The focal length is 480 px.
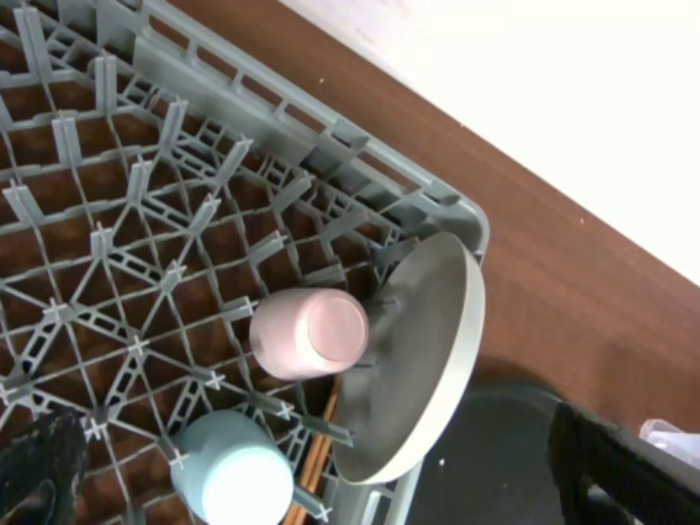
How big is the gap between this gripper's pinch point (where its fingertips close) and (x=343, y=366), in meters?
0.234

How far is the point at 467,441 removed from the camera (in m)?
0.490

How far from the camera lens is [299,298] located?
0.335 metres

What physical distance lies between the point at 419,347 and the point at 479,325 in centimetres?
4.9

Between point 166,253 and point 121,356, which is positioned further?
point 166,253

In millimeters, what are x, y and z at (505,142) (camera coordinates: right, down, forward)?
(184, -144, 578)

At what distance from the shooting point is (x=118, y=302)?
13.77 inches

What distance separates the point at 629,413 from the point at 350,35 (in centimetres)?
56.4

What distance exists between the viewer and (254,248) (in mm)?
378

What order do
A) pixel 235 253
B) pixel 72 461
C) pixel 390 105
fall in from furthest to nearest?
pixel 390 105, pixel 235 253, pixel 72 461

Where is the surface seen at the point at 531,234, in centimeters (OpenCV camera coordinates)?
(22.0, -3.5, 59.0)

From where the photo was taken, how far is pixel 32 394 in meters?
0.316

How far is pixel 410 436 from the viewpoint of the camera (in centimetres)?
25.7

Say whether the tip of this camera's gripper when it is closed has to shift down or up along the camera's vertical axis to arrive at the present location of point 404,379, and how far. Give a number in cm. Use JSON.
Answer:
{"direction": "down", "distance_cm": 4.1}

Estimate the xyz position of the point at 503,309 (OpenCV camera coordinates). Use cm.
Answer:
(17.3, 5.4, 54.8)

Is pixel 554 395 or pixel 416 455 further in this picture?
pixel 554 395

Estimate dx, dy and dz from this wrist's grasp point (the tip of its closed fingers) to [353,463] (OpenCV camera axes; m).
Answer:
(0.009, 0.100, 0.221)

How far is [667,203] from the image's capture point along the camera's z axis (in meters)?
0.585

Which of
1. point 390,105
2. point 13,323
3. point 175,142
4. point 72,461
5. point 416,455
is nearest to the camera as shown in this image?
point 72,461

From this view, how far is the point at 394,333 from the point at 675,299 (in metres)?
0.550

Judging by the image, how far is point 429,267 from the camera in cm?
33.9

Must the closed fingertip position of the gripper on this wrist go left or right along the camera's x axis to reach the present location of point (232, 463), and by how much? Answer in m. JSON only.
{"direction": "left", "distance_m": 0.064}

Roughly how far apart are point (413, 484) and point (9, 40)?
0.457 metres

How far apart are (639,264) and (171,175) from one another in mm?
622

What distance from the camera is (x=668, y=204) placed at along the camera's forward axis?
586 mm

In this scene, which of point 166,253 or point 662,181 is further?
point 662,181

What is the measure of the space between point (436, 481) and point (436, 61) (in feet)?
1.391
